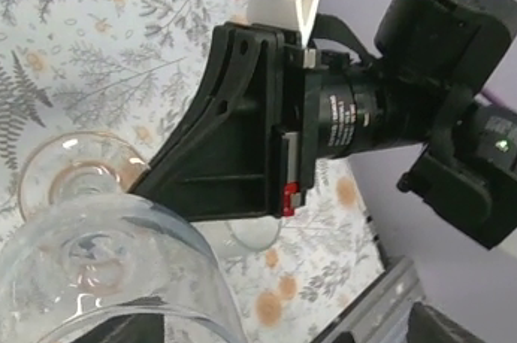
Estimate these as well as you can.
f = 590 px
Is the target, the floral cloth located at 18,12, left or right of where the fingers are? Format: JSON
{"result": "left"}
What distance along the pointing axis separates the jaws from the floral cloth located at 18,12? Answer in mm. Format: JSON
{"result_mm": 348}
